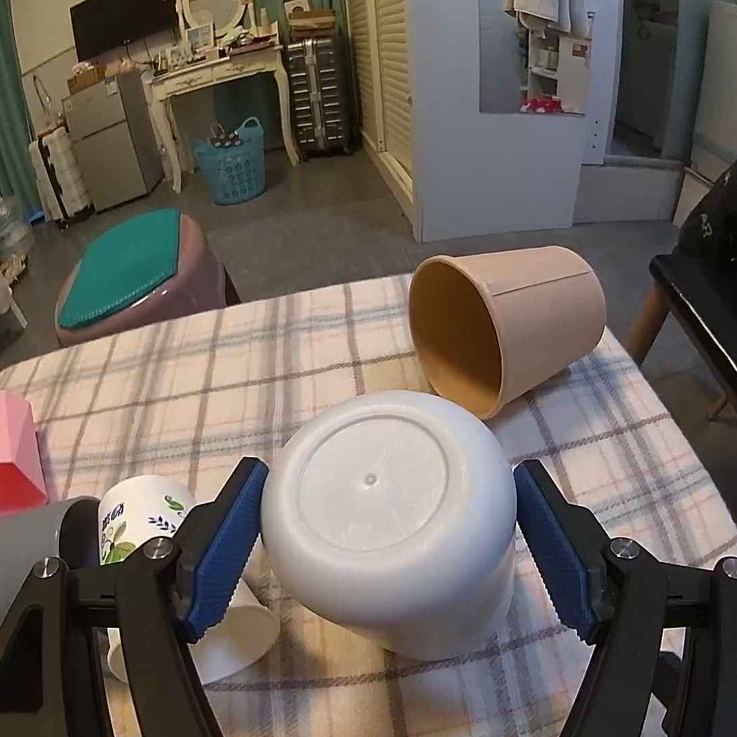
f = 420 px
Query: How far away does the tan cup at pixel (498, 323) sit from the point where this was shot?
Result: By my estimate, the tan cup at pixel (498, 323) is 17.7 centimeters from the camera.
Query: How far would I have to move to get from the tan cup at pixel (498, 323) to the stool at pixel (200, 286) in a straight line?
Result: The real-world distance between the tan cup at pixel (498, 323) and the stool at pixel (200, 286) is approximately 45.4 centimeters.
Query: For a two-finger grasp, how wide is the tan cup at pixel (498, 323)?
Result: The tan cup at pixel (498, 323) has a width of 7.4 centimeters.
Query: How far into the scene is the stool, counting from the camera?
Result: In this image, the depth of the stool is roughly 51.0 centimeters.
